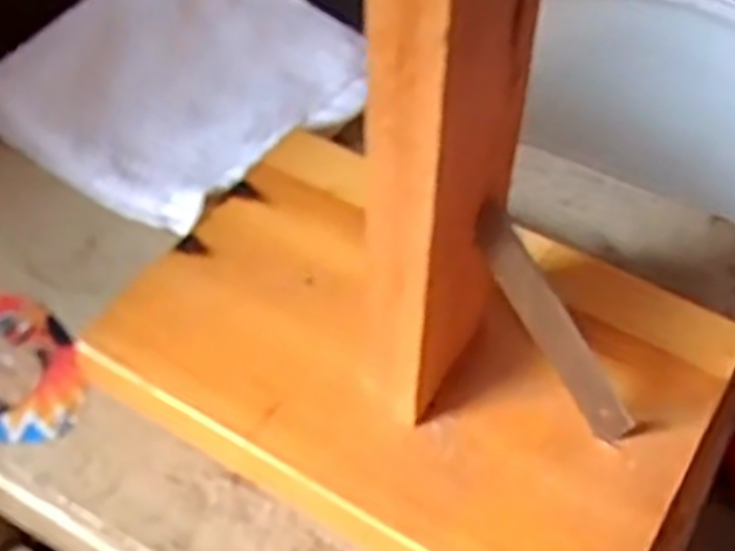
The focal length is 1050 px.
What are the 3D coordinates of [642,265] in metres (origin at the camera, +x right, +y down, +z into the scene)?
(0.116, -0.004, 0.442)

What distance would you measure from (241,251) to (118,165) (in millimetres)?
81

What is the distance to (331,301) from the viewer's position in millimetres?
395

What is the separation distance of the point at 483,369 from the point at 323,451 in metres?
0.07

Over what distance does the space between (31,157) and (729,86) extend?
503mm

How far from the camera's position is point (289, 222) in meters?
0.43

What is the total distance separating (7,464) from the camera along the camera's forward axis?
0.39m

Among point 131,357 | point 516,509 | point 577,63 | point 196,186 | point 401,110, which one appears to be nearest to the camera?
point 401,110

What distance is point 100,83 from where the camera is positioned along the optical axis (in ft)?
1.58

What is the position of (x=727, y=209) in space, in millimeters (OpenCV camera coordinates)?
(287, -53, 832)

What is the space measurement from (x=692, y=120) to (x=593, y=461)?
0.50m

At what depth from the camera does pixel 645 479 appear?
0.35 meters

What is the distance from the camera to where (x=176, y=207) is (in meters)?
0.44

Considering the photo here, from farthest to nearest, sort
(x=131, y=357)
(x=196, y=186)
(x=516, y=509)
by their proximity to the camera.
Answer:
(x=196, y=186), (x=131, y=357), (x=516, y=509)

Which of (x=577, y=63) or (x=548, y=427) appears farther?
(x=577, y=63)

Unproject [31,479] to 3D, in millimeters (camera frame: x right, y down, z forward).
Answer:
(-123, 74, 387)

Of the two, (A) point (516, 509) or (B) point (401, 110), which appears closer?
(B) point (401, 110)

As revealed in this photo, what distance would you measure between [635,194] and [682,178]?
39.1 cm

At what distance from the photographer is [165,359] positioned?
0.39 m

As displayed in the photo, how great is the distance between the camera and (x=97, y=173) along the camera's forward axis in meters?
0.45

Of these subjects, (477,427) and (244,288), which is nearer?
(477,427)

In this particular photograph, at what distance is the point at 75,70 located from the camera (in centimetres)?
48.7

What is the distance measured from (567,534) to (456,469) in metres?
0.04
